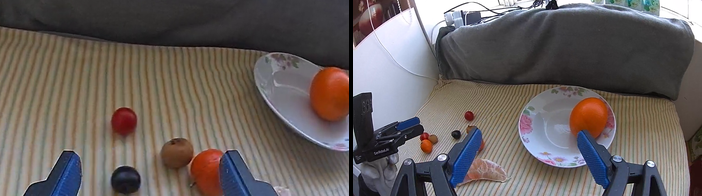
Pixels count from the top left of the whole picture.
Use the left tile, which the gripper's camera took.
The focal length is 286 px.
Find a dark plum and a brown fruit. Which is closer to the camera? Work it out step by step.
Dark plum: pixel (126, 180), depth ≈ 21.1 cm
Brown fruit: pixel (176, 153), depth ≈ 23.4 cm
Depths: 21.1 < 23.4
Closer to the camera: dark plum
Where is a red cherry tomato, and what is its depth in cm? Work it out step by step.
Pixel: (124, 121)
Edge pixels: (120, 136), (127, 107)
Span in the image = √((127 - 120)² + (136 - 107)²) = 30 px
True span ≈ 2.7 cm
Distance from the camera = focal length · true span / span in the image = 286 · 2.7 / 30 = 25.7 cm
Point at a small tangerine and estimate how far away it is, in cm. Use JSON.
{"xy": [206, 172], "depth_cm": 21.5}
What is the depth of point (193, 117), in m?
0.296
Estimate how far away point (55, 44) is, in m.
0.324
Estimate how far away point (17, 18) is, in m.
0.329
